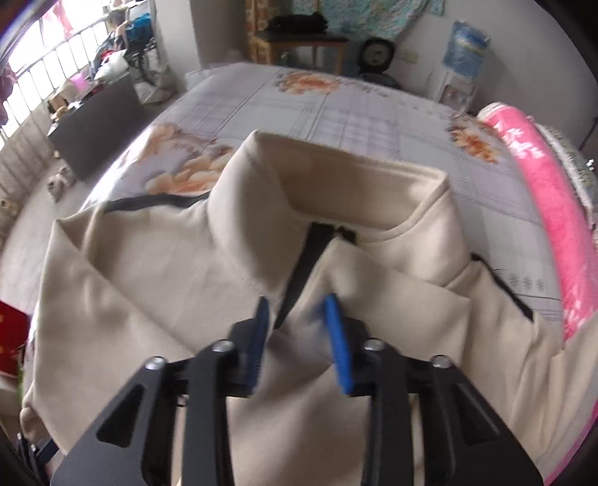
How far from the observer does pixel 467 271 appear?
127mm

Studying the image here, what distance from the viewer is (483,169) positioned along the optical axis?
0.707ft

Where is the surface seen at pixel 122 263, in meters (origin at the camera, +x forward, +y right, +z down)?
(0.146, -0.139, 0.012)

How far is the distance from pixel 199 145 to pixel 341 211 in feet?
0.56

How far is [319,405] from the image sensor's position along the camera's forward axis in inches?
4.05

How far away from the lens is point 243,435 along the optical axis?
95 millimetres

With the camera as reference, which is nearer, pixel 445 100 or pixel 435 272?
pixel 435 272

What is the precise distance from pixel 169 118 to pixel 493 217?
1.367 ft

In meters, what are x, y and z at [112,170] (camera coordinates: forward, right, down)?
(0.200, -0.222, -0.094)

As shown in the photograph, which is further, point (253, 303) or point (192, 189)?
point (192, 189)

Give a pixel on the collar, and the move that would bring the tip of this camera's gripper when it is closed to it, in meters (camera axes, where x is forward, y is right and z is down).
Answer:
(336, 187), offset (0.027, 0.027, -0.079)

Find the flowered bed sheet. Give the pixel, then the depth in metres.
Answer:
(336, 108), 0.256 metres

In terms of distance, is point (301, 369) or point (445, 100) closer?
point (301, 369)

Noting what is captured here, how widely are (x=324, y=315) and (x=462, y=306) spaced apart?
3.65 inches

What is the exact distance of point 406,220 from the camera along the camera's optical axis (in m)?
0.15

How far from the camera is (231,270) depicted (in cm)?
14.3

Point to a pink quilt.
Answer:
(553,194)

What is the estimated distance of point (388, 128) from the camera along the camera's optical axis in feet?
0.79

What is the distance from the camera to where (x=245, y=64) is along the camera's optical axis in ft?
1.10

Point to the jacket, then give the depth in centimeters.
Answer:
[150, 299], 13.5 centimeters

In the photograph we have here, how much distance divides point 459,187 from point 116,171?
0.39 metres
